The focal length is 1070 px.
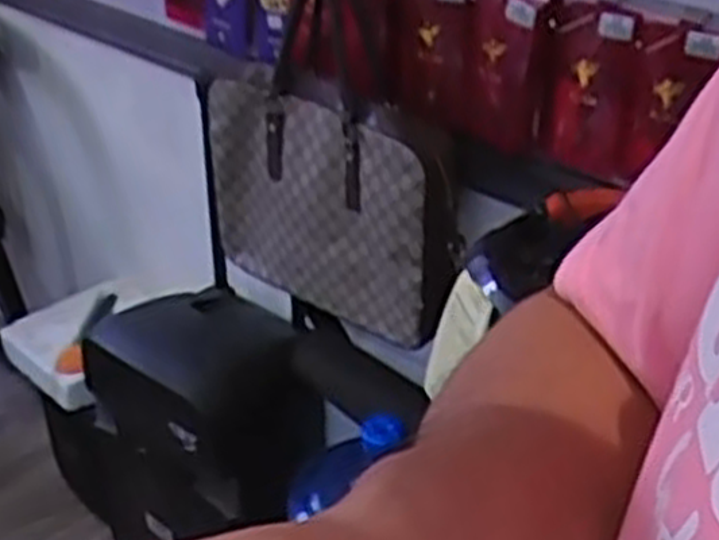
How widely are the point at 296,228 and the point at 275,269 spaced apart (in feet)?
0.27

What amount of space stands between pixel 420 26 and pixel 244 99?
0.25m

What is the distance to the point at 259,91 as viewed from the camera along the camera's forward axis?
128.2 centimetres

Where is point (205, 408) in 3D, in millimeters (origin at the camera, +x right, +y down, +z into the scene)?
(-213, 192, 1478)

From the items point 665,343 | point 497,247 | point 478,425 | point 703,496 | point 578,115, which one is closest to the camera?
point 703,496

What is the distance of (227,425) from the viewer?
1.50m

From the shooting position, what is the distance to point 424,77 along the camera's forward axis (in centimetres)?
118.5

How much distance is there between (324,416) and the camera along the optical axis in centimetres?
155.6

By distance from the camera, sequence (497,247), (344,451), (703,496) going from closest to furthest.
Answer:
(703,496) → (497,247) → (344,451)

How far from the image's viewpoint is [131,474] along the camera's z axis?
5.395 feet

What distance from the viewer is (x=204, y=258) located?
7.981ft

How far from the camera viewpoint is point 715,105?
0.34m

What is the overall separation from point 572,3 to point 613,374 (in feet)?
2.50

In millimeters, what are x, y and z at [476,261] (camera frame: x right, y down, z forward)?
(105, -8, 961)

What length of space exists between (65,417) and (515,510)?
1548 millimetres

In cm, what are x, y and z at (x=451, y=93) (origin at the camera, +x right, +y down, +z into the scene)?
(9.9, -19.0, 117.3)

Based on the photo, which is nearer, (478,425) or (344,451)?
(478,425)

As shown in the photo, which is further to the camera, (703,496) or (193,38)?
(193,38)

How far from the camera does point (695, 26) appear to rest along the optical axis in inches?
38.87

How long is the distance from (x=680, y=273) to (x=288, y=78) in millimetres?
979

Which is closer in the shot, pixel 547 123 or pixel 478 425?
pixel 478 425

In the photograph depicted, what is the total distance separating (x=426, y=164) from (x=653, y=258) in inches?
32.28

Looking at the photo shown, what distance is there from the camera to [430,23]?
1.16m
